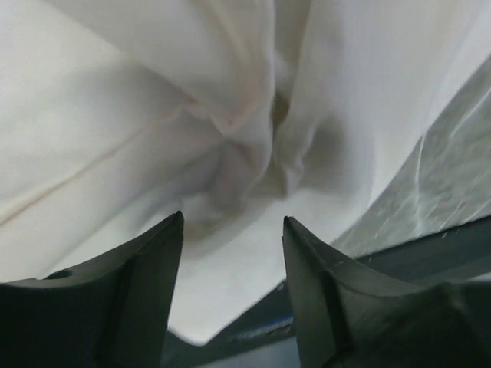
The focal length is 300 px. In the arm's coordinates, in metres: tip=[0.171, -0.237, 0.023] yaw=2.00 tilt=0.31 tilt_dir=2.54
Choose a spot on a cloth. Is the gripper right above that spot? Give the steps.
Cloth: pixel (136, 105)
Spot straight below the gripper: (226, 203)
Offset right in the picture: about -0.032 m
Offset up in the picture: about 0.060 m
Picture right, in the arm's axes = (cos(yaw), sin(yaw)) = (cos(2.00), sin(2.00)) = (-0.416, 0.909)
Picture up, in the arm's axes = (-sin(yaw), cos(yaw)) = (-0.909, -0.416)
Move = offset right * picture right + offset up * picture up = -0.032 * (-0.416, 0.909) + 0.060 * (-0.909, -0.416) = (-0.041, -0.054) m
Target = tip + move = (0.171, -0.237) + (-0.041, -0.054) = (0.130, -0.291) m
Distance to move = sqrt((-0.041)^2 + (-0.054)^2) = 0.068 m
Lined up (within 0.02 m)? 0.068 >= 0.02, so no
